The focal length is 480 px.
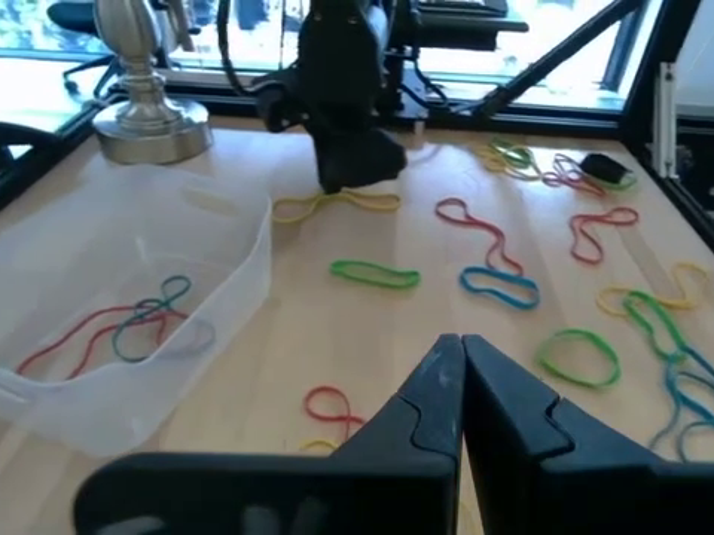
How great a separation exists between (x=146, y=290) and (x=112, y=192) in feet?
0.56

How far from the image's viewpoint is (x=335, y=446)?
0.30 meters

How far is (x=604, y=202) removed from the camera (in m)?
0.53

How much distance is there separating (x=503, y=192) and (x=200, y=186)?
1.096 ft

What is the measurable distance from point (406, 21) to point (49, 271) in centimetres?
46.6

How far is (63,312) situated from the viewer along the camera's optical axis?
384mm

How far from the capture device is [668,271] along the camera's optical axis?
43.3 cm

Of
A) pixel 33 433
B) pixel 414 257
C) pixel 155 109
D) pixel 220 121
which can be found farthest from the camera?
pixel 220 121

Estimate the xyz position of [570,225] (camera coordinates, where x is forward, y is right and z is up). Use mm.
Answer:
(489, 225, 45)

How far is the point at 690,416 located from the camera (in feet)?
1.01

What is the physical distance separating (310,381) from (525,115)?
53.4cm

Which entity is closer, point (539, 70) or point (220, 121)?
point (539, 70)

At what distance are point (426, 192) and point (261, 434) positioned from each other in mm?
328

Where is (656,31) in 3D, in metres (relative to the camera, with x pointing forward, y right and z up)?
(0.578, 0.381, 0.300)

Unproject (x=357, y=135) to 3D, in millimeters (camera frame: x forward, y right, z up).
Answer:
(442, 2, 120)

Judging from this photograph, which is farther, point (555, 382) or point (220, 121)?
point (220, 121)

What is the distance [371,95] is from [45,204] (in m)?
0.36

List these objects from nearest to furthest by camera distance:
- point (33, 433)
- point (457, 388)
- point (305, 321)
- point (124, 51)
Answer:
point (457, 388), point (33, 433), point (305, 321), point (124, 51)

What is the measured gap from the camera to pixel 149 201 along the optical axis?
1.664 feet

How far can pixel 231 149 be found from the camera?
1.982 ft

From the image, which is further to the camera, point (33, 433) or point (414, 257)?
point (414, 257)

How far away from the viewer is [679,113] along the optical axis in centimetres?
68.9

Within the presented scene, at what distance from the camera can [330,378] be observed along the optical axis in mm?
337
